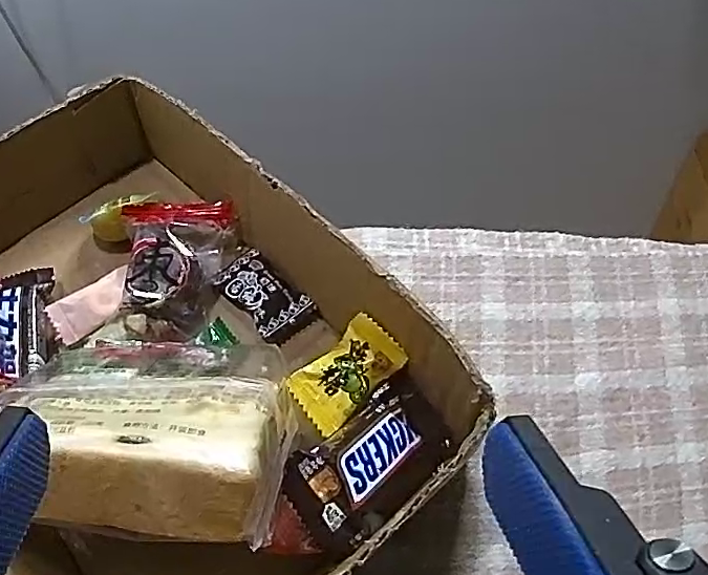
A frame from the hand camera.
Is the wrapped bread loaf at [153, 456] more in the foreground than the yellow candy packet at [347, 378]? yes
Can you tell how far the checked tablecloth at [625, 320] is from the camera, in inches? 11.8 inches
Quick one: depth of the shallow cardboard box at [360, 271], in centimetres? 25.3 centimetres
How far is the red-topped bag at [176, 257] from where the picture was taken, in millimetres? 284 millimetres
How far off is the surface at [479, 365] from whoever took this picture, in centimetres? 29.1 centimetres
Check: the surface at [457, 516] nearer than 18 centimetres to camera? no
